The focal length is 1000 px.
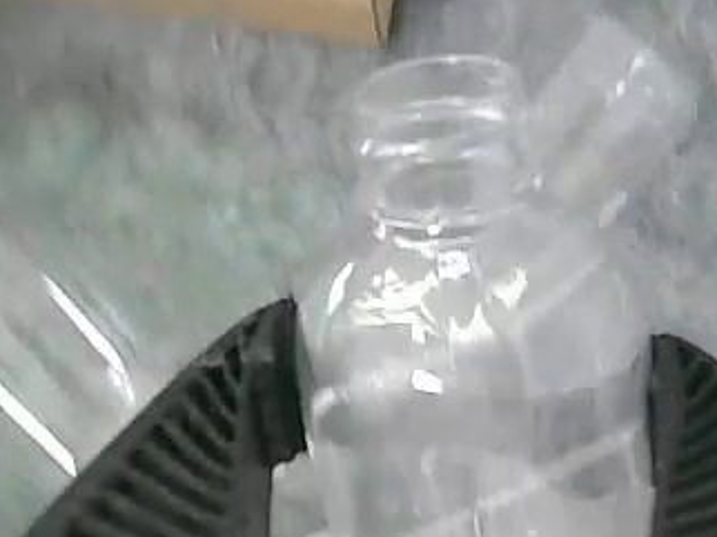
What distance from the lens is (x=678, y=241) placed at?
257mm

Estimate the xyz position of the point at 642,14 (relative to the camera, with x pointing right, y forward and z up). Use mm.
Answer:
(76, 259, 68)

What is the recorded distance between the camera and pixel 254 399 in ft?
0.393

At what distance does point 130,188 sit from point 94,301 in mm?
31

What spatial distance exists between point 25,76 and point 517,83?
5.21 inches

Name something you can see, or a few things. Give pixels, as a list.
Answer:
- open-mouthed bottle (446, 239)

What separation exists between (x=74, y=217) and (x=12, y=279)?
2.3cm

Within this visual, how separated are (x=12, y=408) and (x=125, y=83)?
9.1cm

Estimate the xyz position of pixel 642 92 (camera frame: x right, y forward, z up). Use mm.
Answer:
(75, 259, 47)

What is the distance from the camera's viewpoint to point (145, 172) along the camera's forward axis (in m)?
0.276

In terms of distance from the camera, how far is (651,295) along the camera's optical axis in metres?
0.258

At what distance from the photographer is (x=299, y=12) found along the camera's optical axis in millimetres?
246

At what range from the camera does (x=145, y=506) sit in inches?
4.04

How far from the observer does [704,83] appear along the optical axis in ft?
0.842

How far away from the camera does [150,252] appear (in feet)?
0.905
